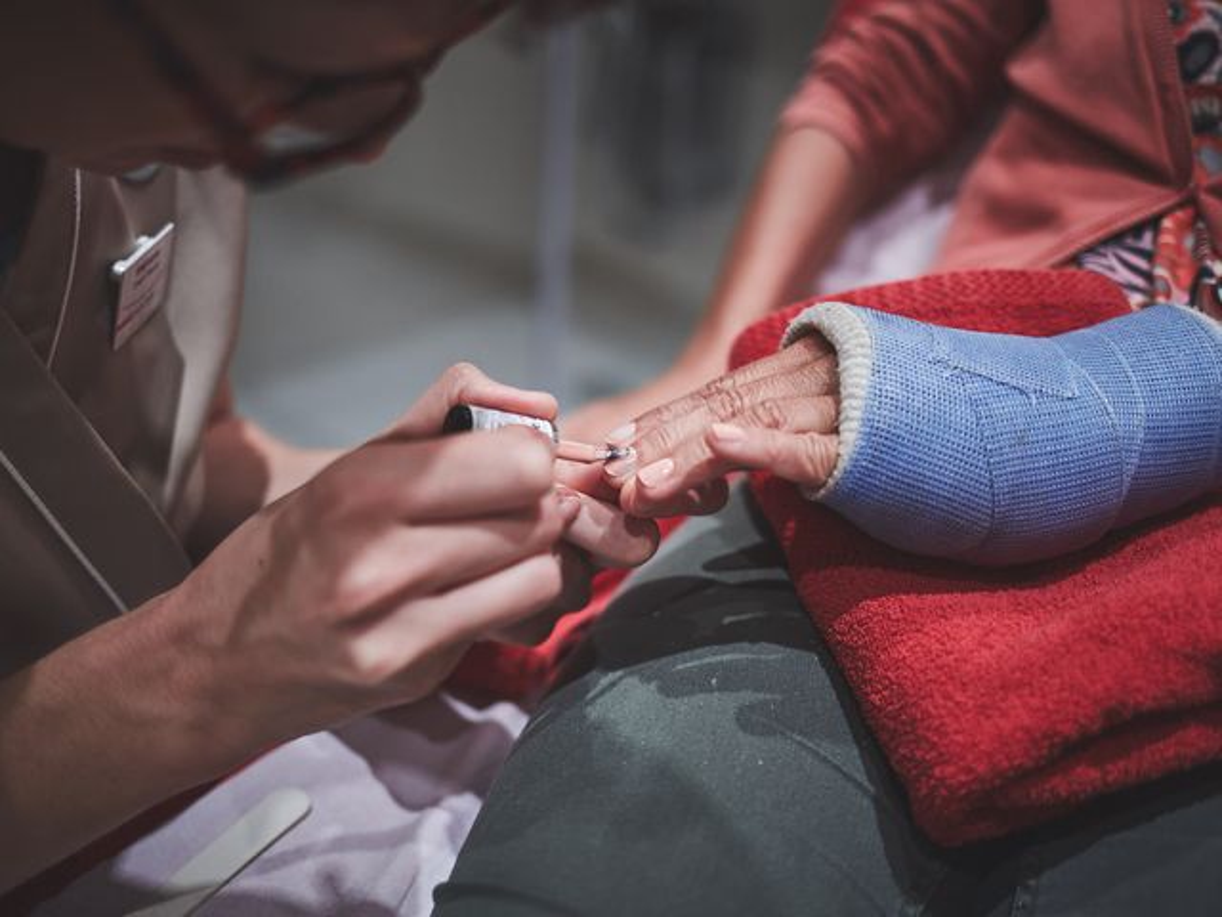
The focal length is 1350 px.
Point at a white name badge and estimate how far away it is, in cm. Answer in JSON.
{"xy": [142, 283], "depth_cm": 60.2}
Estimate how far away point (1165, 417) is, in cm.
53.1
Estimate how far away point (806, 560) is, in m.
0.55
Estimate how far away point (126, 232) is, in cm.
59.6
